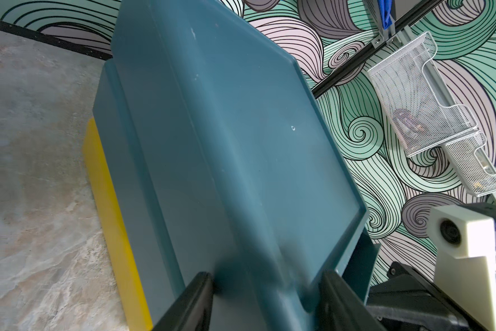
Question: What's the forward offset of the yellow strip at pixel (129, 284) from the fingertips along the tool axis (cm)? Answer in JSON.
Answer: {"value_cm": 6.1}

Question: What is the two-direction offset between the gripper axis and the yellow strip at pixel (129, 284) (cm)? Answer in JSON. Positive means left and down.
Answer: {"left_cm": 14.0, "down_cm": 9.5}

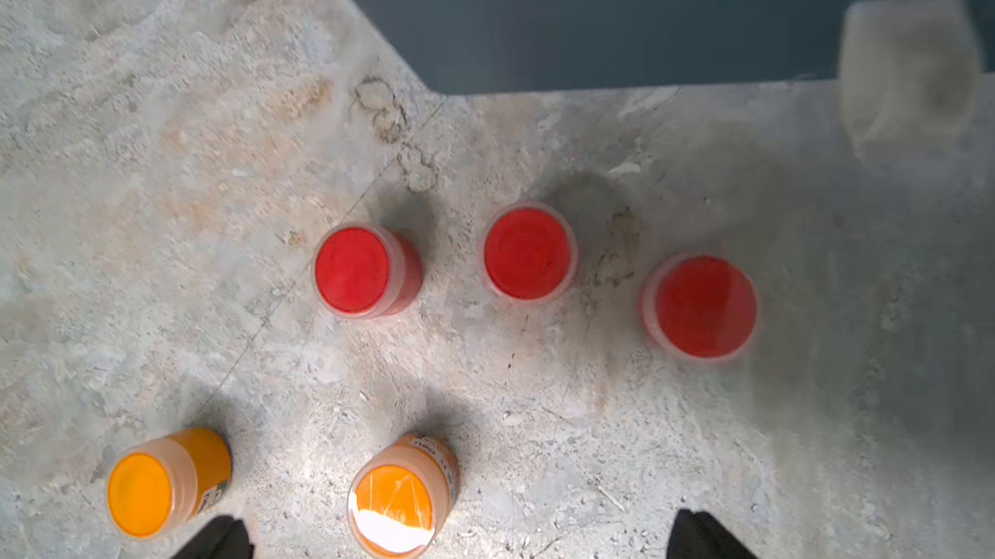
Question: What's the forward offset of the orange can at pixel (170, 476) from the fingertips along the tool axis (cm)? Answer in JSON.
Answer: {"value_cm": 7.5}

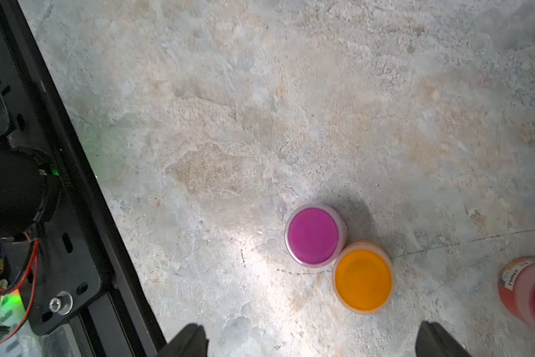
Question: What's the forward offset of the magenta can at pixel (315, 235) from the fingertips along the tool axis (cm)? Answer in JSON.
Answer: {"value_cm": 6.5}

